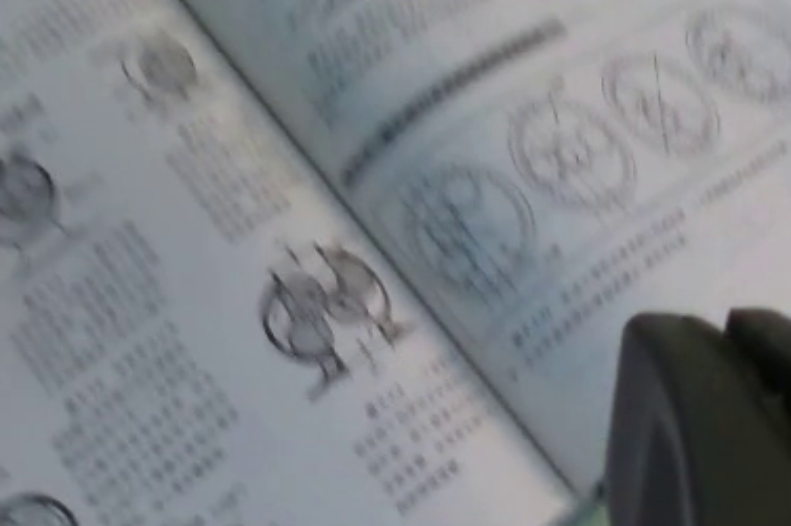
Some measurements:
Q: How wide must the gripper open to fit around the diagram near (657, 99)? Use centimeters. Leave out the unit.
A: 3.6
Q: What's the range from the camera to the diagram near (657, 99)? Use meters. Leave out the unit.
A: 0.362
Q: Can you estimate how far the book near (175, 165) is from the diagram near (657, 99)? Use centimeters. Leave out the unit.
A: 13.8
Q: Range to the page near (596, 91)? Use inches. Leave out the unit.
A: 14.2
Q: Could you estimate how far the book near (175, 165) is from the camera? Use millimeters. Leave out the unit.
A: 352
